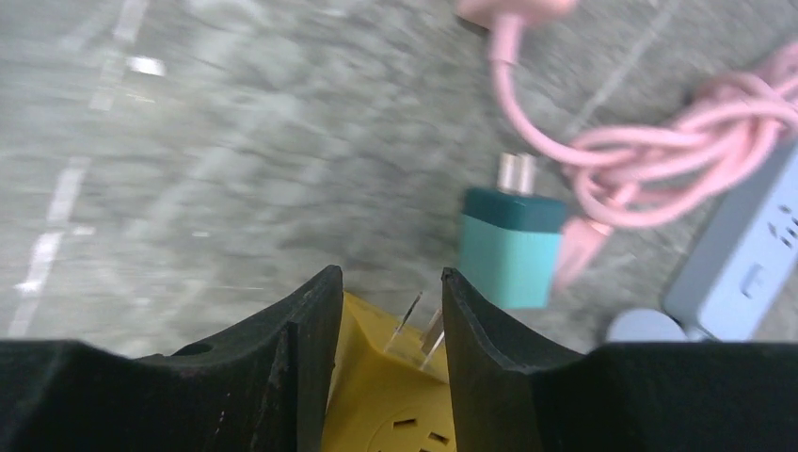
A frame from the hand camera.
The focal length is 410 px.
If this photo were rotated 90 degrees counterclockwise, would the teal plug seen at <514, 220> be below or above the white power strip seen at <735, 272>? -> below
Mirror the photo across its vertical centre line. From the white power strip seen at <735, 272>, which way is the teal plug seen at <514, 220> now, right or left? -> right
